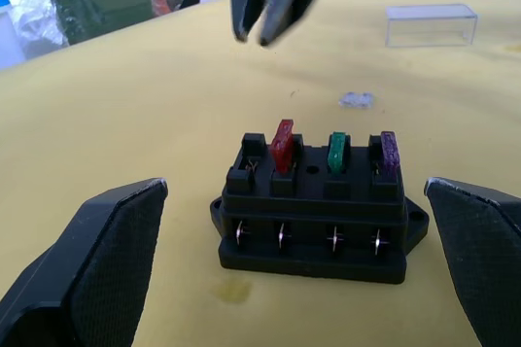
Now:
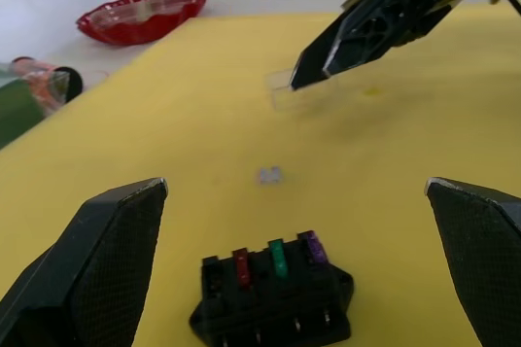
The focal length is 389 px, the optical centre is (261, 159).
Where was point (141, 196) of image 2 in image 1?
on the gripper
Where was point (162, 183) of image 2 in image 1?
on the gripper
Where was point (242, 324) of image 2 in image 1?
[265, 214]
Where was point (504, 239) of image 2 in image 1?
on the gripper
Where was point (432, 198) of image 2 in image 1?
on the gripper
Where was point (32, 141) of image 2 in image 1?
[135, 33]
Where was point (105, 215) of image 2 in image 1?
on the gripper
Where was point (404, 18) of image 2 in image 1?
out of view
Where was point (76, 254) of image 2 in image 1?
on the gripper
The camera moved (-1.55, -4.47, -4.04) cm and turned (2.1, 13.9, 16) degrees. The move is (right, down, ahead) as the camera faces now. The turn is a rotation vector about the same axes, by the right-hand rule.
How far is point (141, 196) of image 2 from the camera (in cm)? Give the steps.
Match in image 1: it moves with the camera, so can't triangulate
Depth ≈ 8.5 cm
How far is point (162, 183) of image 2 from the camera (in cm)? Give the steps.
Match in image 1: it moves with the camera, so can't triangulate
Depth ≈ 9.8 cm
